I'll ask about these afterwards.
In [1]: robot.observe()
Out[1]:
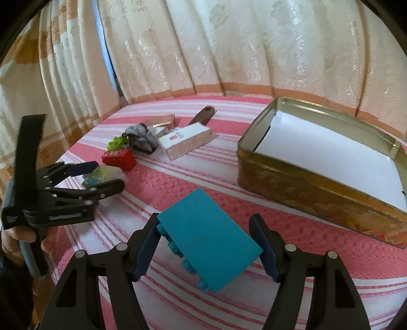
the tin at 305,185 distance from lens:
11.6 centimeters
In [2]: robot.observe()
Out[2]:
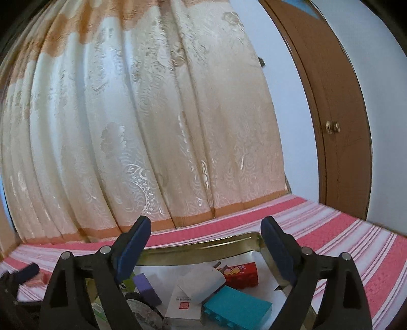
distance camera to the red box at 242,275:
16.2 centimeters
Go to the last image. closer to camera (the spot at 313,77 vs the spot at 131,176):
the spot at 131,176
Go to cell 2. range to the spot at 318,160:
55.1 centimeters
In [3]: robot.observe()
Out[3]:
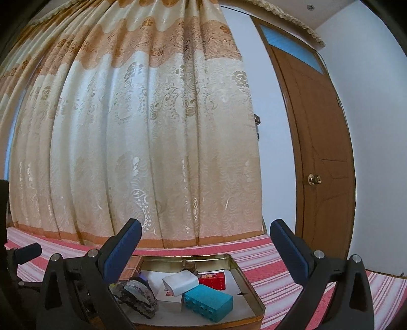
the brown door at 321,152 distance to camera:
74.3 centimeters
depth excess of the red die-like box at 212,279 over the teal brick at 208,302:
6.5 centimeters
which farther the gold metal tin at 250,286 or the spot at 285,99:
the spot at 285,99
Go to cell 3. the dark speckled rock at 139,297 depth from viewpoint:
14.0 centimeters
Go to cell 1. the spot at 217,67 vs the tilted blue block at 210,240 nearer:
the tilted blue block at 210,240
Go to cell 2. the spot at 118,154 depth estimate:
33.8 centimeters
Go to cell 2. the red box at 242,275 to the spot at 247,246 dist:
7.9 centimeters
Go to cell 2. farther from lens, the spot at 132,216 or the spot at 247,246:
the spot at 132,216
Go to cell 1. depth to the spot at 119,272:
5.2 centimeters
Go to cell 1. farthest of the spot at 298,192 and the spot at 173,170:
the spot at 173,170
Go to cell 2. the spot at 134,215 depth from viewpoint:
37.6 centimeters
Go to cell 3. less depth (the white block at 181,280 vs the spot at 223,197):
the white block at 181,280
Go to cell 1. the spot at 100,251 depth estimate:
13.8 centimeters
